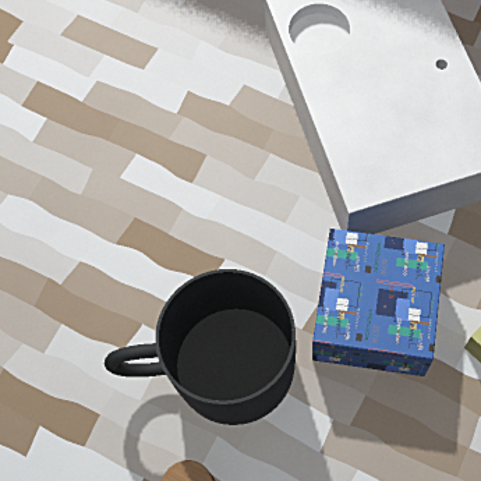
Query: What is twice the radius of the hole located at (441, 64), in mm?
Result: approx. 10 mm
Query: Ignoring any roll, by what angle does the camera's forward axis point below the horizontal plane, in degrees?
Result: approx. 67°
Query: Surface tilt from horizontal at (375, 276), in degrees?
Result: approx. 0°
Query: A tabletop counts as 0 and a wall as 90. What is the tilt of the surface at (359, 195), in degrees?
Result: approx. 0°
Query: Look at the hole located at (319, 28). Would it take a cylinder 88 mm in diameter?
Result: no
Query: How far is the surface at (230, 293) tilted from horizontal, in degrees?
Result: approx. 89°
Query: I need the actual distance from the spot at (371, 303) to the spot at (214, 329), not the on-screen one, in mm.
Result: approx. 124 mm
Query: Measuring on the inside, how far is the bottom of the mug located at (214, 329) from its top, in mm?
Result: approx. 76 mm
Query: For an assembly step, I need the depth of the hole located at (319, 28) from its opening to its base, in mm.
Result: approx. 13 mm
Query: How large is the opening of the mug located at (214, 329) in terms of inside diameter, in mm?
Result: approx. 88 mm
